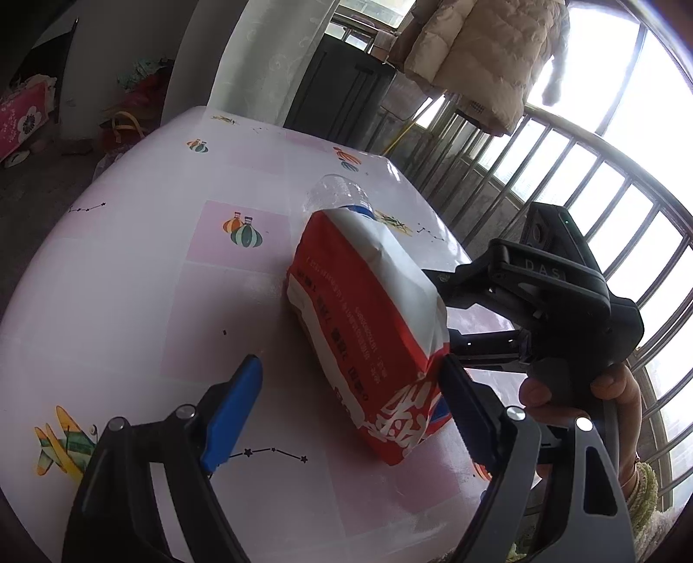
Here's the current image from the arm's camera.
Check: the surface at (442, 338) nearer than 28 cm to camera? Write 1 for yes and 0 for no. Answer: 1
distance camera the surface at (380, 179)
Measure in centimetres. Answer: The distance from the camera to the surface at (380, 179) is 52.4 cm.
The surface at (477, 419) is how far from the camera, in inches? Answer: In this image, the depth of the surface at (477, 419) is roughly 2.9 in.
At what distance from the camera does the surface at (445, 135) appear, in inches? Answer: The distance between the lens and the surface at (445, 135) is 55.1 in.
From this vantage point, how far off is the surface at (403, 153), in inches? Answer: The surface at (403, 153) lies at roughly 62.8 in from the camera.
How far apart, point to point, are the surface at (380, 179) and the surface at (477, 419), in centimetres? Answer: A string stretched from the surface at (380, 179) to the surface at (477, 419) would measure 53.0 cm.
